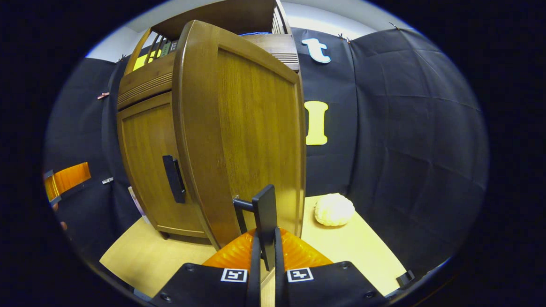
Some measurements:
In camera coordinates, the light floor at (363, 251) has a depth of thirty-three centimetres.
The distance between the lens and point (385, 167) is seventy-six centimetres.
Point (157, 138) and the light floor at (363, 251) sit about seventy-four centimetres from each other.
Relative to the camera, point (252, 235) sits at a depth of eleven centimetres.
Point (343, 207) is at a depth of fifty-one centimetres.
